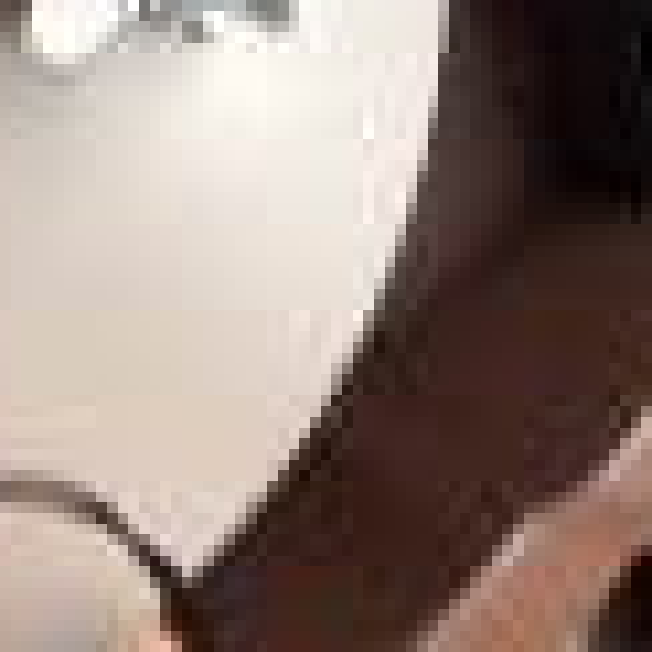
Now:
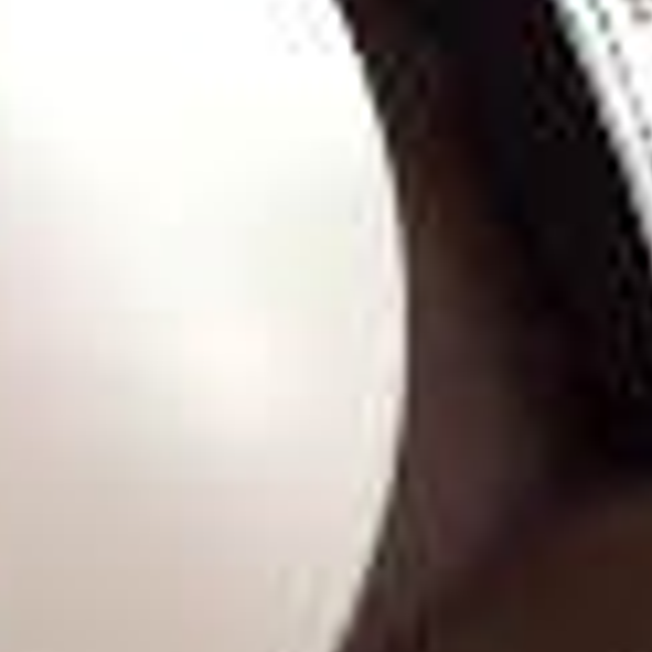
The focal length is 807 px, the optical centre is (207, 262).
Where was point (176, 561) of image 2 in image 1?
[216, 256]
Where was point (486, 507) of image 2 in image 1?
[465, 221]
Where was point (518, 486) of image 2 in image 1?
[496, 203]
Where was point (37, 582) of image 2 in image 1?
[84, 278]
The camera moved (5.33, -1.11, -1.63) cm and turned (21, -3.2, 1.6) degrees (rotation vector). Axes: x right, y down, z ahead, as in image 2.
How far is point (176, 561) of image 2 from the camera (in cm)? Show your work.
Same point in image 1: (216, 256)
Lens distortion: too large to triangulate
Depth ≈ 47.4 cm
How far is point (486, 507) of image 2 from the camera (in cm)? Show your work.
Same point in image 1: (465, 221)
Lens distortion: too large to triangulate
Depth ≈ 125.4 cm
